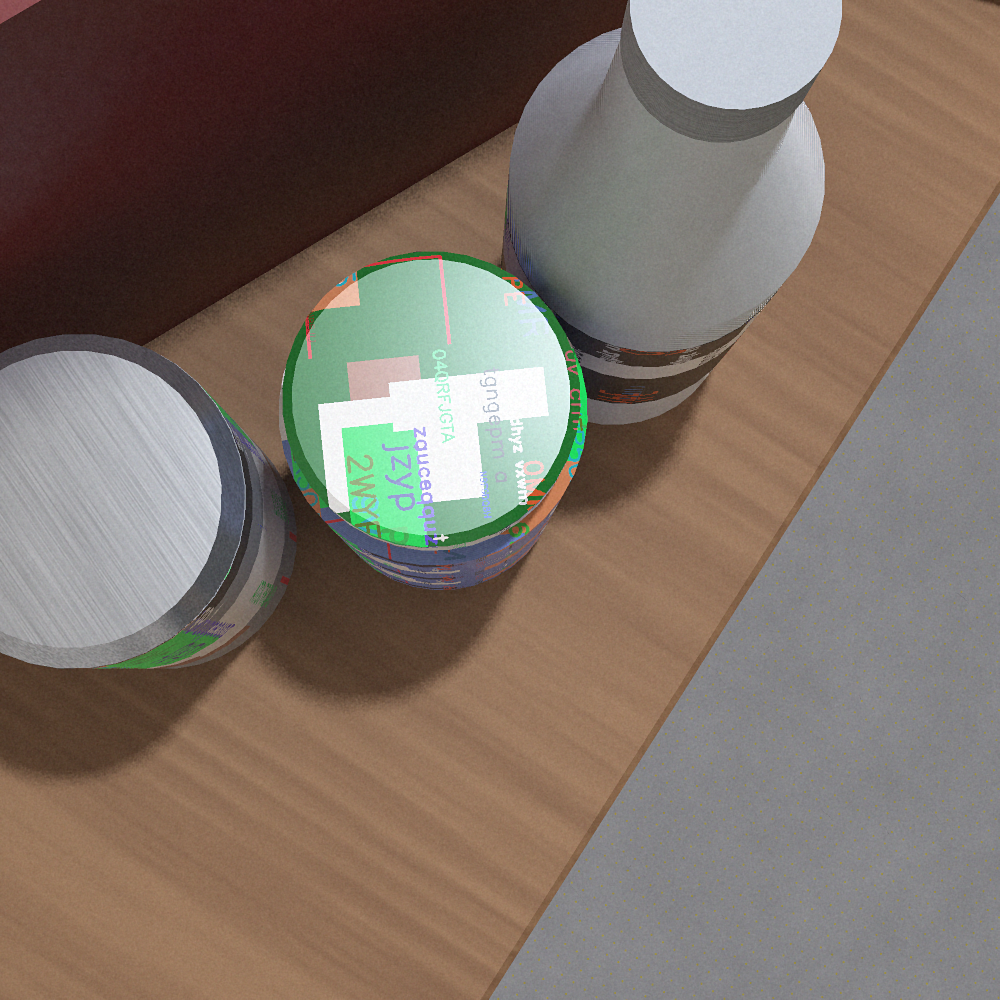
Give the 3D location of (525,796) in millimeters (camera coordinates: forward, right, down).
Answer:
(487, 7, 76)

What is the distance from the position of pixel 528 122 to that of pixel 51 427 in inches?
4.31

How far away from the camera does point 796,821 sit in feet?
4.25

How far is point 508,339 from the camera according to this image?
352 mm

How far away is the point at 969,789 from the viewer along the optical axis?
1299 millimetres

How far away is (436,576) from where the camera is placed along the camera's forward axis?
41.5cm

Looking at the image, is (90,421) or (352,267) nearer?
(90,421)

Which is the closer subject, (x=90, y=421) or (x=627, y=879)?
(x=90, y=421)

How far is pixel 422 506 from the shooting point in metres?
0.35

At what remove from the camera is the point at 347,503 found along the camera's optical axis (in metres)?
0.35

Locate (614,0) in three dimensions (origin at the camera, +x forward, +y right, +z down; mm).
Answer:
(448, 27, -117)

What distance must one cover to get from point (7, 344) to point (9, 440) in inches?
2.46

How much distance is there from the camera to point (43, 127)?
0.32 metres

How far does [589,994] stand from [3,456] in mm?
987

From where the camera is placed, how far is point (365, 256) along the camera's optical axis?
49.9 centimetres

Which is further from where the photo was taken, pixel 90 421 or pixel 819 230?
pixel 819 230

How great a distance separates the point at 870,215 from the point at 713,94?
245 mm
